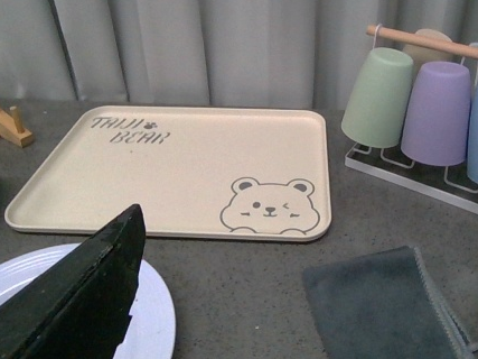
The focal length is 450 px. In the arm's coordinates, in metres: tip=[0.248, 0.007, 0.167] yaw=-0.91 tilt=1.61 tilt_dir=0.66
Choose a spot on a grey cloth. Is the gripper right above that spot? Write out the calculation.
Grey cloth: at (385, 322)
Where the gripper would land: below the image
Offset right in the image ≈ 0.077 m
Offset up in the image ≈ 0.185 m
Image right, in the arm's axes = (cos(yaw), sin(yaw)) = (cos(-0.91), sin(-0.91)) = (0.614, -0.790)
Image up, in the arm's axes = (-sin(yaw), cos(yaw)) = (0.790, 0.614)
Move = offset right × image right + offset up × image up = 0.077 × (0.614, -0.790) + 0.185 × (0.790, 0.614) = (0.193, 0.053) m
Target = tip + move = (0.248, 0.007) + (0.193, 0.053) = (0.441, 0.060) m
Length of the move = √(0.193² + 0.053²) = 0.200 m
Lined up (within 0.02 m)? 0.200 ≥ 0.02, so no
